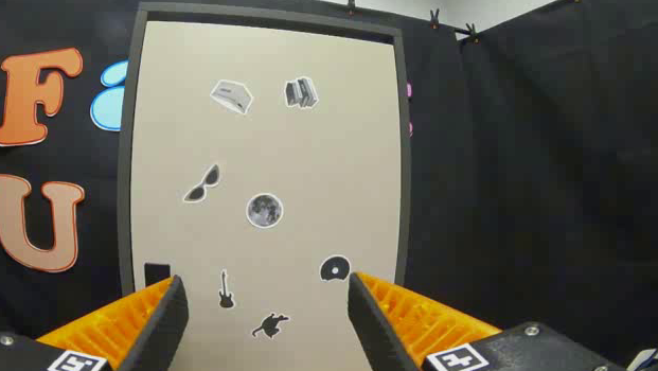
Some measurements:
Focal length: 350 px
camera-nearest of the surface at (394, 87) and the surface at (67, 73) - The surface at (394, 87)
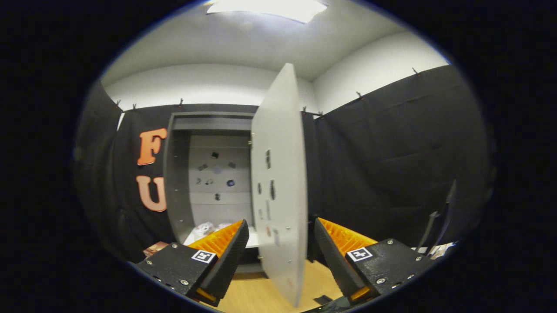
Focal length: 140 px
camera-nearest of the grey shoe cabinet @ (178, 174) and the surface at (217, 218) - The grey shoe cabinet @ (178, 174)
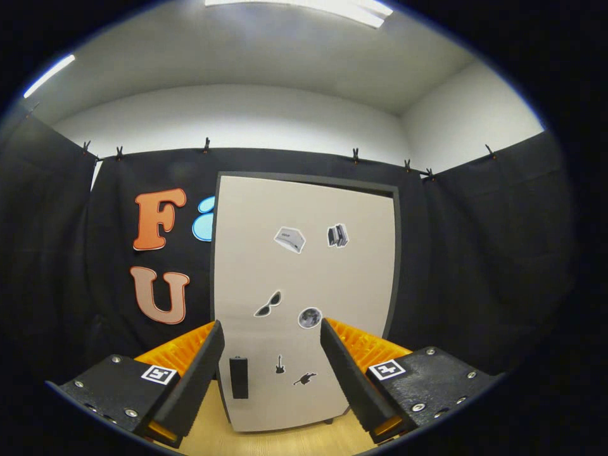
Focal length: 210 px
camera-nearest of the shoe cabinet @ (303, 297) and the surface at (135, 335) - The shoe cabinet @ (303, 297)
